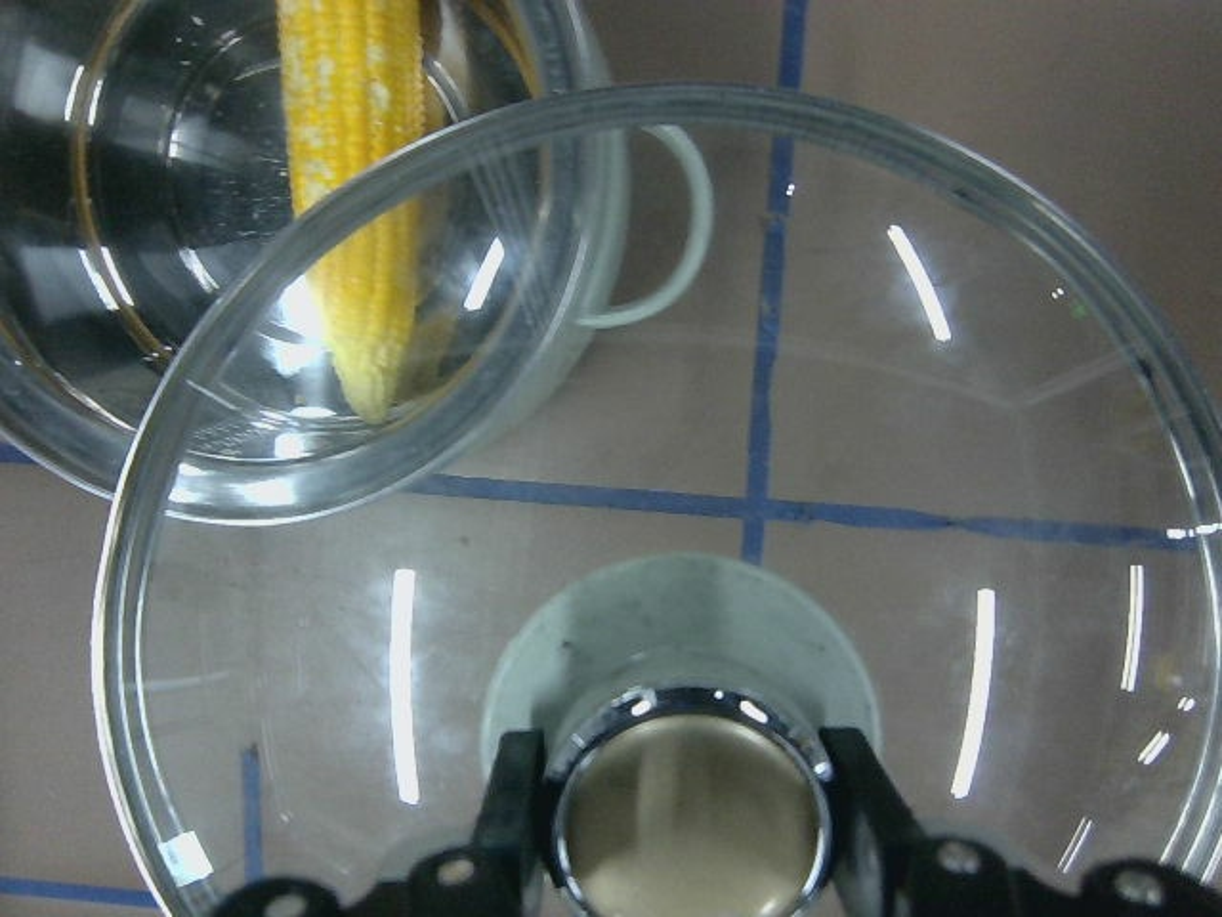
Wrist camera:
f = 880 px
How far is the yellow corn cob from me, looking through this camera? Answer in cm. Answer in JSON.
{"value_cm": 30.4}
